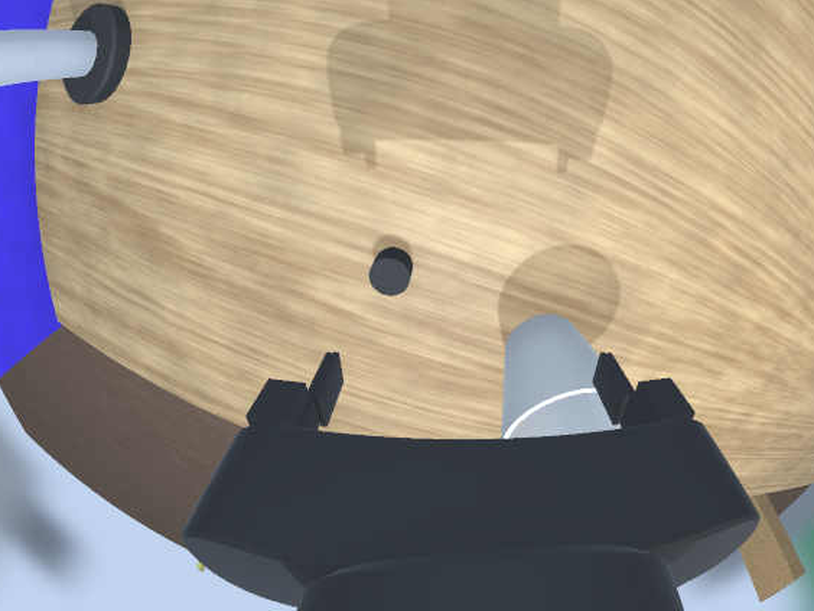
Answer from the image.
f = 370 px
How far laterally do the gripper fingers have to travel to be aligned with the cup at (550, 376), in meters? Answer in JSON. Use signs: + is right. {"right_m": 0.049}
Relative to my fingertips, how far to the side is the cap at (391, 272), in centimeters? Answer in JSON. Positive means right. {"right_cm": -4.4}
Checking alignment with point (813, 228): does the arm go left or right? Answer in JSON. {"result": "right"}
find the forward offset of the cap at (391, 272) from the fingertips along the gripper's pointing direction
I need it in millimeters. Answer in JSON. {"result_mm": 104}
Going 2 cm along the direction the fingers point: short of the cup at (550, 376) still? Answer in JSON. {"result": true}
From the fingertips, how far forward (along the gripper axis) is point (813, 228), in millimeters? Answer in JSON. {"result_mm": 118}
